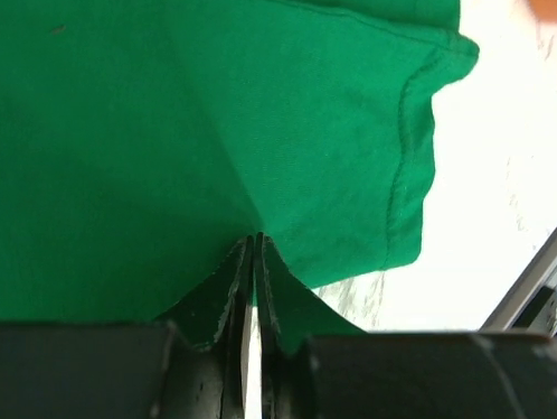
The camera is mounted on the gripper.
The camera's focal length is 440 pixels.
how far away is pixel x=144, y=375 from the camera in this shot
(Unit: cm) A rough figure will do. 3cm
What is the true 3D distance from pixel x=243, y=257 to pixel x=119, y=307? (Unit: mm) 42mm
